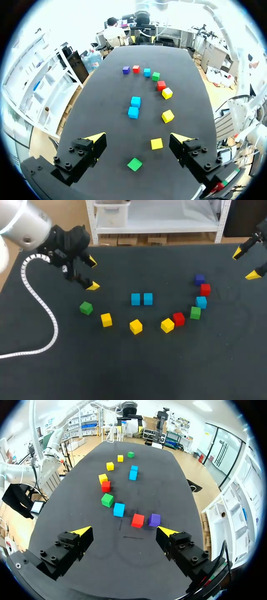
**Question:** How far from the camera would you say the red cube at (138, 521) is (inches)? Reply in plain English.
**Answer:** Depth: 9.3 inches.

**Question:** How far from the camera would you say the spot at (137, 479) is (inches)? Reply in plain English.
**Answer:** Depth: 15.3 inches.

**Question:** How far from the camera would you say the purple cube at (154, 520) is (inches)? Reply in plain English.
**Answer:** Depth: 9.6 inches.

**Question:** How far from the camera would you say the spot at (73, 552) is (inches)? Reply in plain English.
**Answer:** Depth: 2.2 inches.

